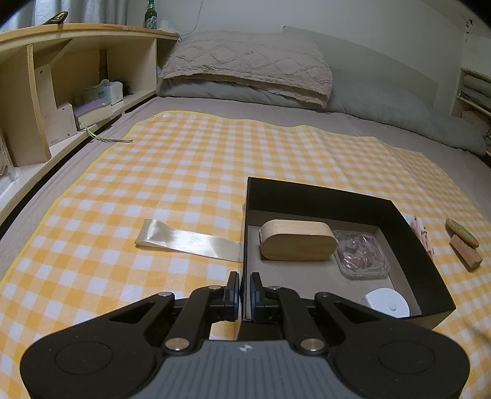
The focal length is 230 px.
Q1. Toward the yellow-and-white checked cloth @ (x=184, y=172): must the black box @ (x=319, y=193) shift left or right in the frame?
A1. left

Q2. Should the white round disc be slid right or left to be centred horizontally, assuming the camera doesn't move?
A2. left

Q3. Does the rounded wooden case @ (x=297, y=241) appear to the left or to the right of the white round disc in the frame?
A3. left

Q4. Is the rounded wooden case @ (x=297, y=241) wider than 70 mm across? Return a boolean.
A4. false

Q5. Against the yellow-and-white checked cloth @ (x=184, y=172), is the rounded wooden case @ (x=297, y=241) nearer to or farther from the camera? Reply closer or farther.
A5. closer

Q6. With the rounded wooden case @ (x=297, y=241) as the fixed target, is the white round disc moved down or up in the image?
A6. up

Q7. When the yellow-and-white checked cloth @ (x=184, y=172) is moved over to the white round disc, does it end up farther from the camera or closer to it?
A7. closer

